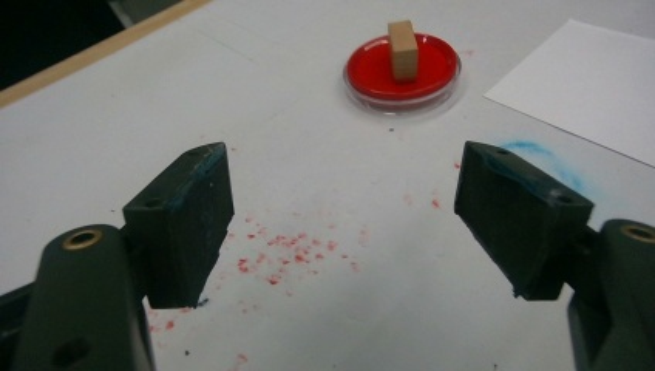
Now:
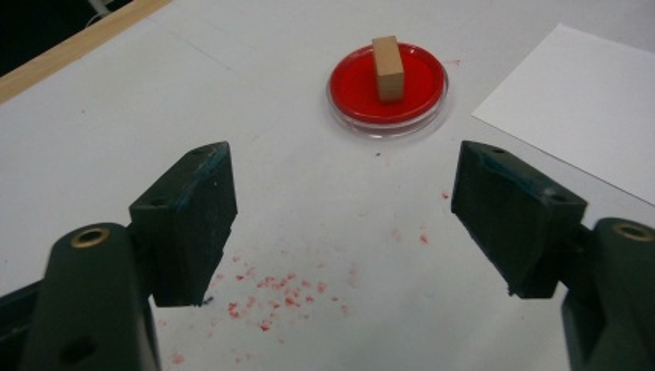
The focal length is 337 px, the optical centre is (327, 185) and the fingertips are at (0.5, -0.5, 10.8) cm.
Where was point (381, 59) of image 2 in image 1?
[397, 39]
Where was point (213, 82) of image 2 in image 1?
[235, 71]
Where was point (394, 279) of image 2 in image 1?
[406, 239]
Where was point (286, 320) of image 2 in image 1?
[295, 275]
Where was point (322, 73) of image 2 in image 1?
[339, 60]
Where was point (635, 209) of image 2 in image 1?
[653, 178]
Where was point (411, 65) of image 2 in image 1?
[424, 51]
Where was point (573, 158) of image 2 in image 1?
[587, 133]
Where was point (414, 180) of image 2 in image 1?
[427, 152]
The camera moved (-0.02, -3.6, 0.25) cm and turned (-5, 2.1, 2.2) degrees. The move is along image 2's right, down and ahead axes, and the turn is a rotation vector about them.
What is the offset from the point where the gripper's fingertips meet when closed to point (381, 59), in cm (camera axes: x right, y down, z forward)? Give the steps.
Same point in image 1: (397, 39)
Lens distortion: small
Corrected for the turn = (397, 39) rotated by (5, -2.1, -2.2) degrees = (381, 1)
Disparity in y = 1 - 59 = -58 px
Pixels from centre = 1 - 185 = -184 px
Depth = (focal length * move down - pixels from centre * move ahead) / disparity = (337 * (-3.6) - (-184) * 0.25) / (-58) = (-1213.2 - (-46)) / (-58) = -1167.2 / (-58) = 20.1 cm
Right of the camera = (x - centre x) * depth / focal length = (381 - 327) * 20.1 / 337 = 3.2 cm
Down from the camera = (y - centre y) * depth / focal length = (59 - 185) * 20.1 / 337 = -7.5 cm
Offset = (right, down, depth) - fingertips = (3.2, -7.5, 20.1) - (0.5, -0.5, 10.8) = (2.7, -7.0, 9.3) cm
Is that point where the fingertips would close? no
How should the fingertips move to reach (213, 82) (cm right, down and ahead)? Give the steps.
Same point in image 1: (235, 71)
Lens distortion: small
Corrected for the turn = (235, 71) rotated by (5, -2.1, -2.2) degrees = (213, 40)
Disparity in y = 40 - 82 = -42 px
Pixels from centre = 40 - 185 = -145 px
Depth = (focal length * move down - pixels from centre * move ahead) / disparity = (337 * (-3.6) - (-145) * 0.25) / (-42) = (-1213.2 - (-36.25)) / (-42) = -1176.95 / (-42) = 28.0 cm
Right of the camera = (x - centre x) * depth / focal length = (213 - 327) * 28.0 / 337 = -9.5 cm
Down from the camera = (y - centre y) * depth / focal length = (82 - 185) * 28.0 / 337 = -8.6 cm
Offset = (right, down, depth) - fingertips = (-9.5, -8.6, 28.0) - (0.5, -0.5, 10.8) = (-10.0, -8.1, 17.2) cm
Is that point where the fingertips would close? no
